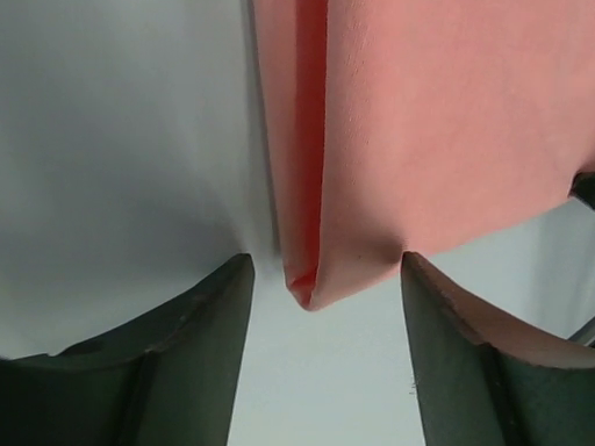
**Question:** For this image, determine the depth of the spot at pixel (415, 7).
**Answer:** ~5.3 in

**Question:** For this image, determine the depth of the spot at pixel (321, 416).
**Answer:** ~8.3 in

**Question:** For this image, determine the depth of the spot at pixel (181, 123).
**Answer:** ~4.9 in

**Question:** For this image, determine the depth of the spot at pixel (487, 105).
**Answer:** ~7.0 in

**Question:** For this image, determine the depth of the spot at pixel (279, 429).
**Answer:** ~7.7 in

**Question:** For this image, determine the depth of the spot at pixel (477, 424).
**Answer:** ~2.9 in

